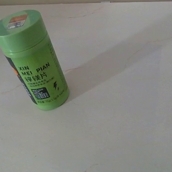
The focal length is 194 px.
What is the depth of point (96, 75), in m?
0.265
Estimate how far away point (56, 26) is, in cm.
39.5
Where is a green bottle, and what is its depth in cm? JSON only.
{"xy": [34, 62], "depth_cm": 19.1}
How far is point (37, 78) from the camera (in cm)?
20.5
